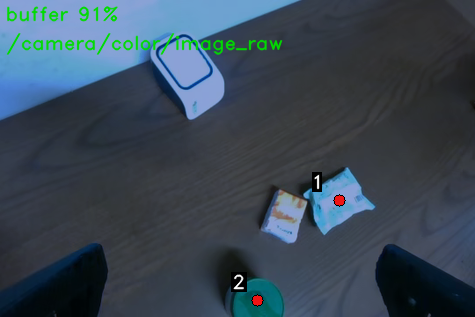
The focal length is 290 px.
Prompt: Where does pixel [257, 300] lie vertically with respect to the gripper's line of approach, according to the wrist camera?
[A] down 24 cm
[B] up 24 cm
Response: A

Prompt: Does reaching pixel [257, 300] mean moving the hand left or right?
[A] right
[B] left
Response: A

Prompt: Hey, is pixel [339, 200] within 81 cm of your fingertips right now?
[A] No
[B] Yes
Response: B

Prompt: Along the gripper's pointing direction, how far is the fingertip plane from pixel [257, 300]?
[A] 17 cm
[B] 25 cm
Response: A

